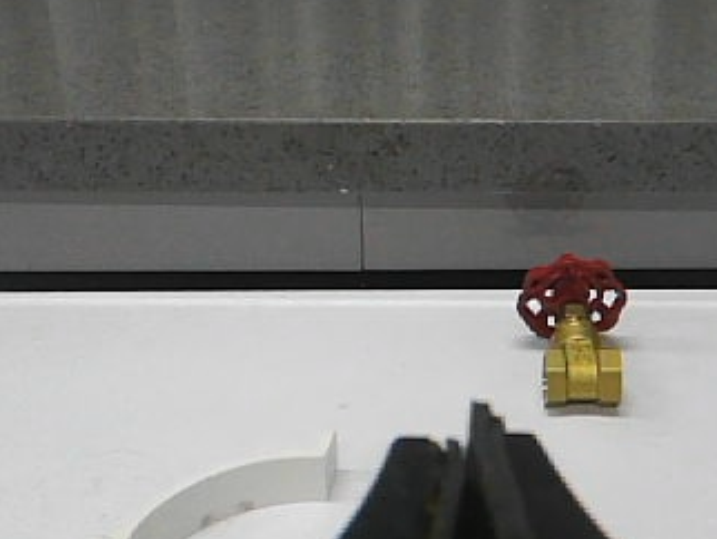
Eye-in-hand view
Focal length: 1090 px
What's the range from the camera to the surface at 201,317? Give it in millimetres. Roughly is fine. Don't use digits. five hundred eighty-one millimetres
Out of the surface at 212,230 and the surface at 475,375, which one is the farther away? the surface at 212,230
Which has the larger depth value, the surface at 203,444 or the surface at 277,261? the surface at 277,261
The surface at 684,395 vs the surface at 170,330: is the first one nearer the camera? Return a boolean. true
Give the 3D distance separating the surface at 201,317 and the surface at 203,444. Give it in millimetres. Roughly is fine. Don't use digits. one hundred seventeen millimetres
